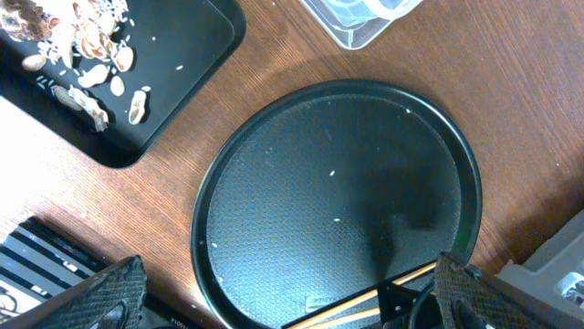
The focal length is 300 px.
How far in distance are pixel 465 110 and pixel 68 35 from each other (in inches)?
17.17

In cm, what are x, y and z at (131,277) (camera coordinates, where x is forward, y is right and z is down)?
(8.7, -4.8, 3.3)

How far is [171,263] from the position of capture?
13.55 inches

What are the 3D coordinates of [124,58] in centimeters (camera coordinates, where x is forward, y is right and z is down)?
(28.3, -16.2, -10.3)

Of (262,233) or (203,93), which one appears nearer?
(203,93)

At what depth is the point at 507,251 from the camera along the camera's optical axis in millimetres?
441

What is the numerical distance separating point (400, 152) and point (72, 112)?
13.99 inches

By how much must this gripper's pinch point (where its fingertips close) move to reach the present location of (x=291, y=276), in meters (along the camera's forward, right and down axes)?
(0.279, -0.001, 0.106)

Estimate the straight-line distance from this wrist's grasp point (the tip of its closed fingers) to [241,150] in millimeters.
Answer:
241

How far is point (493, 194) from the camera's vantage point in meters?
0.409

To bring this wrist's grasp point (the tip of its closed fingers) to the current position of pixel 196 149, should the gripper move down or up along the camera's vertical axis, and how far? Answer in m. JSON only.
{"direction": "up", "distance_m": 0.051}

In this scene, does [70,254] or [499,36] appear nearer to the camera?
[70,254]

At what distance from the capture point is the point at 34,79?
0.895 feet

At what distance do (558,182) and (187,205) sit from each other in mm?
515

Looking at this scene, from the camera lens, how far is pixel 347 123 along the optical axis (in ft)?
1.116

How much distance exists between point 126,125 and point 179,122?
0.169ft

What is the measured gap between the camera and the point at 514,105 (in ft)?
1.253

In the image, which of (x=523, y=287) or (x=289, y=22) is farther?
(x=523, y=287)

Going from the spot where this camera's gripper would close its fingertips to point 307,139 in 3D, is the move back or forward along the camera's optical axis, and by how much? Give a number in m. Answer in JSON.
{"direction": "forward", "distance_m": 0.240}

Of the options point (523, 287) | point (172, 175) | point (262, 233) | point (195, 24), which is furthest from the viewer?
point (523, 287)

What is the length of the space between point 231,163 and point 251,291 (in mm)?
167

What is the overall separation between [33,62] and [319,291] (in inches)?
15.57

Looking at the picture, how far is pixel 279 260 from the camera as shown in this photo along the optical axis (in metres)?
0.366

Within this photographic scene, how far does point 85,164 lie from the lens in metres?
0.301

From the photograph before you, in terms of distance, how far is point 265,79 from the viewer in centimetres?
31.5

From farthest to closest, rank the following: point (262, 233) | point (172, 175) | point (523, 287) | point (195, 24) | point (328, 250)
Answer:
point (523, 287)
point (328, 250)
point (262, 233)
point (172, 175)
point (195, 24)

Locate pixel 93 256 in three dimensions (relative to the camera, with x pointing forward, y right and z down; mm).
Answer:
(324, -221, 100)
